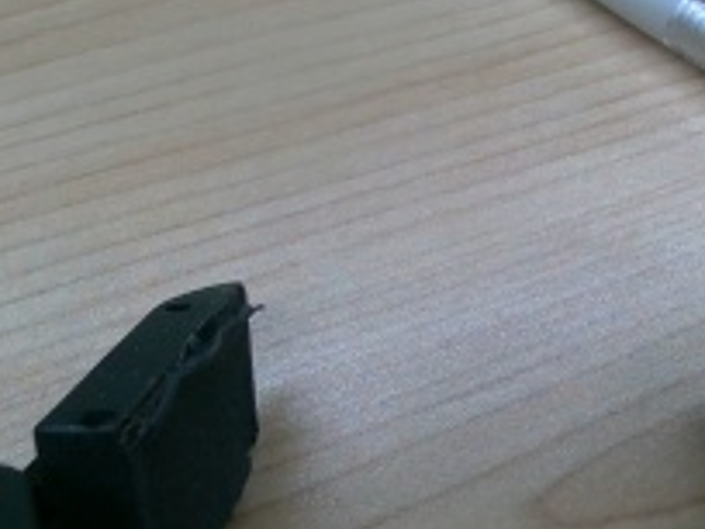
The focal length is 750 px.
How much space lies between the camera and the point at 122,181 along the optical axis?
5.24 inches

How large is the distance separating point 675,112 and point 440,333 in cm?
6.2

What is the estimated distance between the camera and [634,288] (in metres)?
0.114

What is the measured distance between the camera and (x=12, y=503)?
0.064 metres

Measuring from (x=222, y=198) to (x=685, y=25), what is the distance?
88 millimetres

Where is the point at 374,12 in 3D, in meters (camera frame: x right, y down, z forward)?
(0.005, -0.050, 0.151)

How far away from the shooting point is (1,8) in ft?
0.522

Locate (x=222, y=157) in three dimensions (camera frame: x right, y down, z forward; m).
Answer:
(-0.022, -0.018, 0.134)

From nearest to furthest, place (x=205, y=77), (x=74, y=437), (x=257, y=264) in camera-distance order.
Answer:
1. (x=74, y=437)
2. (x=257, y=264)
3. (x=205, y=77)

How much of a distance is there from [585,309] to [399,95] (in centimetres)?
5.3

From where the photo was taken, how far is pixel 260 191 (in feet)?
0.425

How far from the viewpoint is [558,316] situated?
11.3 cm

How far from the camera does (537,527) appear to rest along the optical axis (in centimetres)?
9.7

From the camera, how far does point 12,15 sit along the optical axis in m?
0.158

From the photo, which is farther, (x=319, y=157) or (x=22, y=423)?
(x=319, y=157)

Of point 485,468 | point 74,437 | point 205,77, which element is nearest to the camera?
point 74,437

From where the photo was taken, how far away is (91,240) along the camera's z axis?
127mm

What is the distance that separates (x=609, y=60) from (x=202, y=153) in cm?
7.7

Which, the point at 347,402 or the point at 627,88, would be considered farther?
the point at 627,88

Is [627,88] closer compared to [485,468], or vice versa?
[485,468]

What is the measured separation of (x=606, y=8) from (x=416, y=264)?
0.230 ft

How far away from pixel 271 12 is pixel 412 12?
1.11 inches

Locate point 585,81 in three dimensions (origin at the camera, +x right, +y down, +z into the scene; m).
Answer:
(0.043, -0.034, 0.137)
